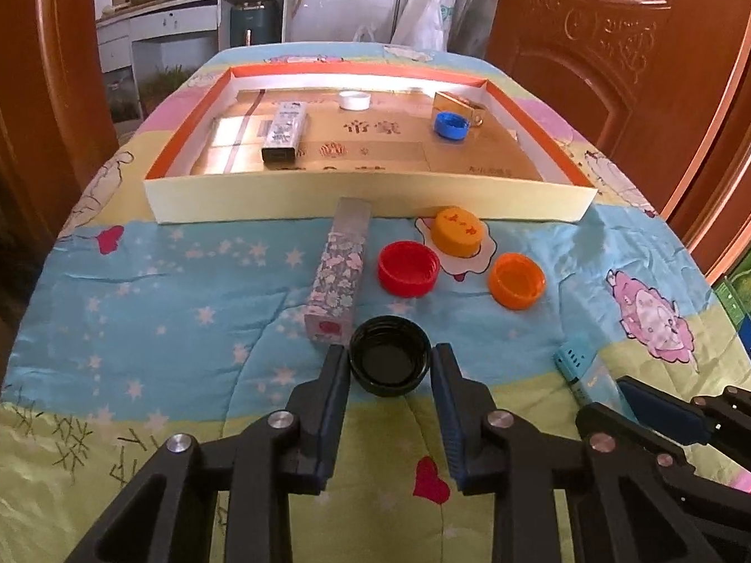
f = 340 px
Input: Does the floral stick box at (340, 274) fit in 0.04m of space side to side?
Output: yes
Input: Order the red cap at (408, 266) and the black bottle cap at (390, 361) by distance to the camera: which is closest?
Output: I'd say the black bottle cap.
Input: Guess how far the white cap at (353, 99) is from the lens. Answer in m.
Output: The camera is 0.287m from the white cap at (353, 99).
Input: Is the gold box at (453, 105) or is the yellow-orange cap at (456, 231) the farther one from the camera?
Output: My answer is the gold box.
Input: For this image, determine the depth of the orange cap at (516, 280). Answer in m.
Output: That's 0.174m.
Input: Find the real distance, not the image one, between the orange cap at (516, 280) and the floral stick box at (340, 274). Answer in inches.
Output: Roughly 3.6in.
